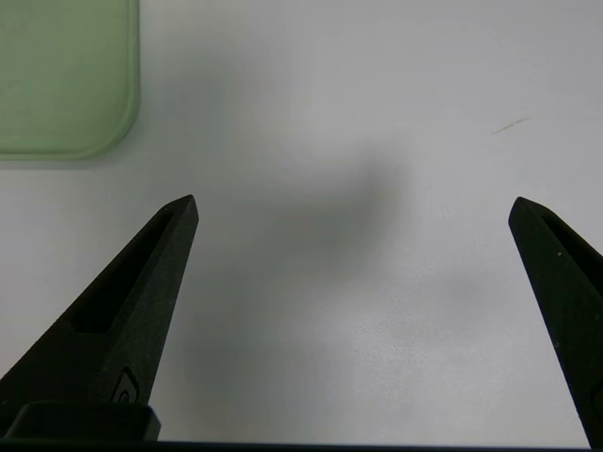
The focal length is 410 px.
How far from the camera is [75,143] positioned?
221mm

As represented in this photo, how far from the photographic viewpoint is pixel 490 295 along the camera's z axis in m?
0.215

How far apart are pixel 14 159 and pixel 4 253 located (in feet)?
0.168

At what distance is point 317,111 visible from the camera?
21.8 cm

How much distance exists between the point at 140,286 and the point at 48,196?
6.95 inches

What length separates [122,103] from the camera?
220 millimetres

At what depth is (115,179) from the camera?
22.2 cm

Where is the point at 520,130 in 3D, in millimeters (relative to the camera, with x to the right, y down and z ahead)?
(118, -51, 214)

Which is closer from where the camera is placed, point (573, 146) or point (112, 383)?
point (112, 383)

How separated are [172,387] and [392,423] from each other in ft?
0.394

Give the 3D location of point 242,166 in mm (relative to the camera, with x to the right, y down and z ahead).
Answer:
(-31, -32, 220)

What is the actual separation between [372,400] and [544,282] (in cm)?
14.6

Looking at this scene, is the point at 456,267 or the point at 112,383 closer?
the point at 112,383

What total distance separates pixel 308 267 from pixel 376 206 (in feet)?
0.161

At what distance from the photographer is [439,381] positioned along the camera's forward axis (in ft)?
0.707

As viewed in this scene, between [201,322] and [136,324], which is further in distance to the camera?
[201,322]

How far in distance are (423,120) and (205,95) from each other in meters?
0.118

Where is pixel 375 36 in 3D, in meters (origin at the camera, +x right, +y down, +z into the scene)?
(0.040, -0.102, 0.217)

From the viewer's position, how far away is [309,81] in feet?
0.717

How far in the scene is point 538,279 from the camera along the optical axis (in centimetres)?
10.0

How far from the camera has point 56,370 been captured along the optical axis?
65mm
